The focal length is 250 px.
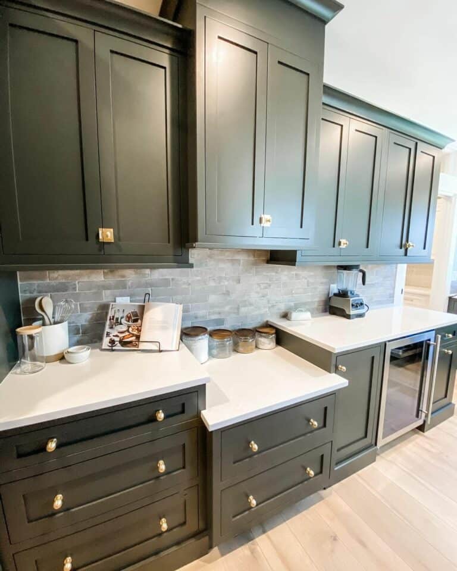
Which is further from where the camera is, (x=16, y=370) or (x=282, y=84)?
(x=282, y=84)

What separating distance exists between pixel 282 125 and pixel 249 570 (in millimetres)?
2279

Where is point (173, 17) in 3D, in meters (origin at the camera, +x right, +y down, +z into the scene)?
(-0.28, -1.38, 1.27)

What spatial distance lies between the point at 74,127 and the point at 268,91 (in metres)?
0.94

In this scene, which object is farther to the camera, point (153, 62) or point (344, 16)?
point (344, 16)

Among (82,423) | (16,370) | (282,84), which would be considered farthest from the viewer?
(282,84)

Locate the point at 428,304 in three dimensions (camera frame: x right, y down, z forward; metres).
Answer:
(3.02, 0.29, 3.72)

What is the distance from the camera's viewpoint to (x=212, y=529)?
1.16m

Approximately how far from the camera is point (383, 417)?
1.78 m

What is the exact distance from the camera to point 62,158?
3.40ft

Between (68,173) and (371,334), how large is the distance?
1.97m

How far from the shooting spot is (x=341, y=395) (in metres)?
1.56

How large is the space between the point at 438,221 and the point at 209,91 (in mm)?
3869

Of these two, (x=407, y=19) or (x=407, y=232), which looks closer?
(x=407, y=19)

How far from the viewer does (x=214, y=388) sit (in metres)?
1.32

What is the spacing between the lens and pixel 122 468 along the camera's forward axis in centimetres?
102

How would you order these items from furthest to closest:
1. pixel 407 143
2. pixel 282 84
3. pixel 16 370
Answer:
pixel 407 143 > pixel 282 84 > pixel 16 370

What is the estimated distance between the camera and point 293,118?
1349mm

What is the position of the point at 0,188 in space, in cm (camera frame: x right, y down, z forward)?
(-89, -38, 96)

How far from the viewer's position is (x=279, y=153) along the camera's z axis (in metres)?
1.34

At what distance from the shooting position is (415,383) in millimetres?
2002

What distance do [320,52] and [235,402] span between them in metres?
1.93

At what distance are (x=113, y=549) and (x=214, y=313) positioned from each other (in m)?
1.23
